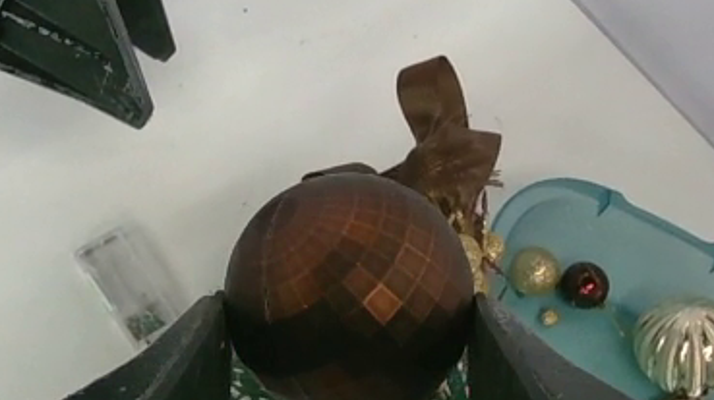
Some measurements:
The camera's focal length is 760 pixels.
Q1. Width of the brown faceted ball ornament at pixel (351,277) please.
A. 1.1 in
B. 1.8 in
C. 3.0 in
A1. B. 1.8 in

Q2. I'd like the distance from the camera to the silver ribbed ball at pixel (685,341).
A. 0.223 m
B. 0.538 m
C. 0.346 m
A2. B. 0.538 m

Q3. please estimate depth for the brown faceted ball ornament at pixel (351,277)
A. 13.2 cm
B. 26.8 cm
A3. A. 13.2 cm

